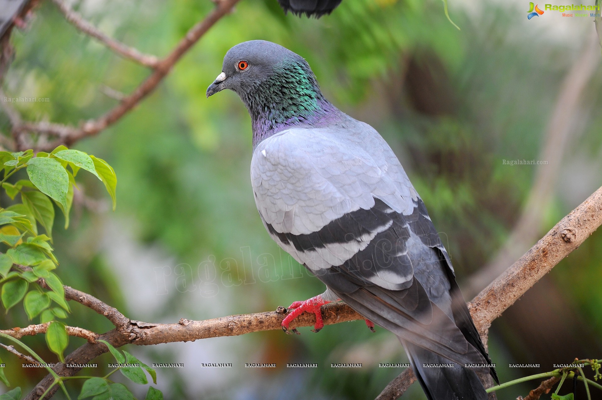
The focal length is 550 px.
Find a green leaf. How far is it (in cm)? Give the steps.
Position in the image: (49, 178)
Endpoints: (32, 158), (66, 208)
Apparent size = √((66 - 32)² + (208 - 158)²) = 60 px
Actual size ≈ 3.8 cm
Depth = focal length · actual size / apparent size = 550 · 3.8 / 60 = 34.8 cm
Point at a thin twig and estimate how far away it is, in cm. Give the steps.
Position in the image: (86, 301)
Endpoints: (13, 265), (128, 323)
Apparent size = √((128 - 13)² + (323 - 265)²) = 129 px
Actual size ≈ 9.4 cm
Depth = focal length · actual size / apparent size = 550 · 9.4 / 129 = 40.1 cm
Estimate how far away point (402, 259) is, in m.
0.387
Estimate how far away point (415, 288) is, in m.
0.383
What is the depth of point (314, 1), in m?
0.487
